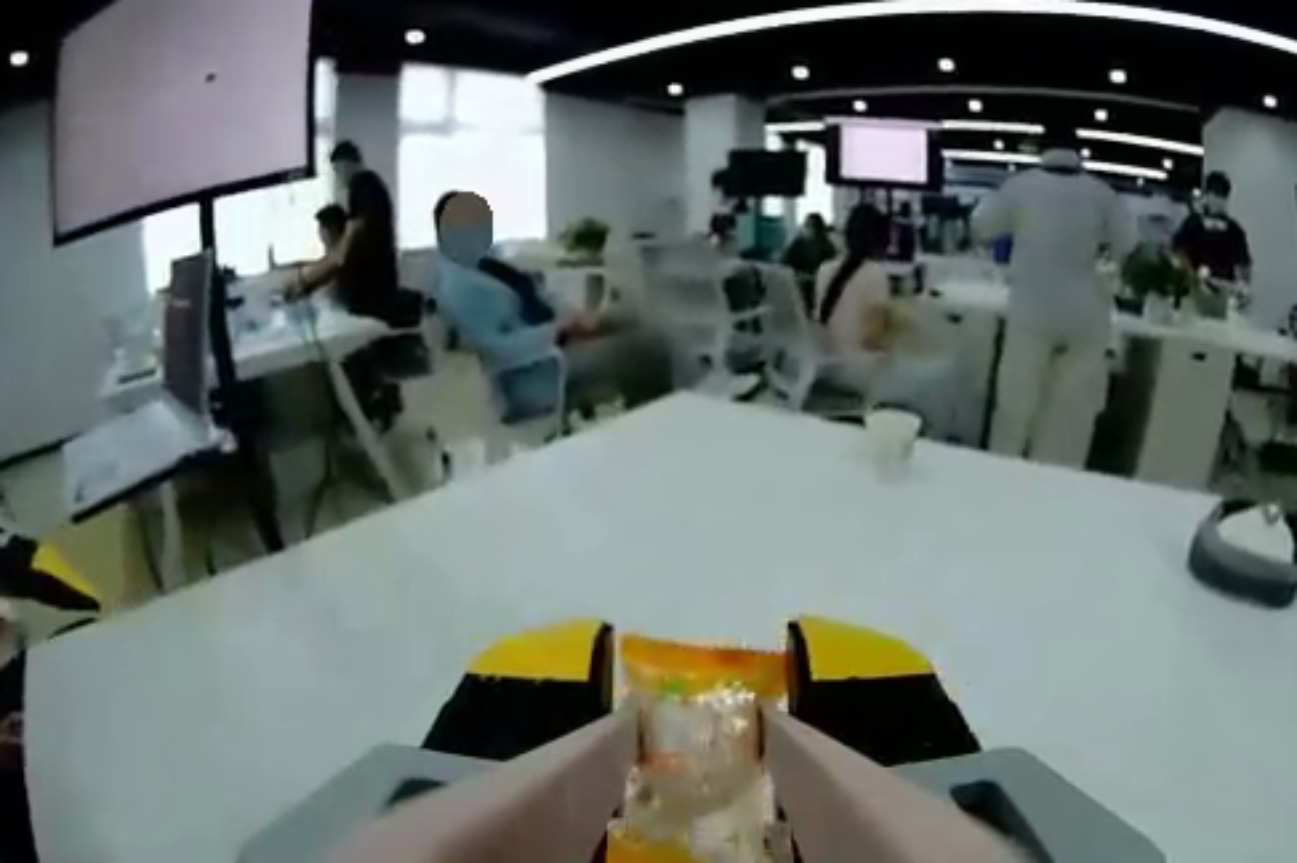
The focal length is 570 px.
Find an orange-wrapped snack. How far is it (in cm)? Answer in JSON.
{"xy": [688, 707], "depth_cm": 9.7}
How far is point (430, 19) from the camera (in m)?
3.454
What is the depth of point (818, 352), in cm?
213.7
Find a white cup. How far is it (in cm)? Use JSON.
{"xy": [890, 427], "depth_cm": 72.5}
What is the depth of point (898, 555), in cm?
55.0
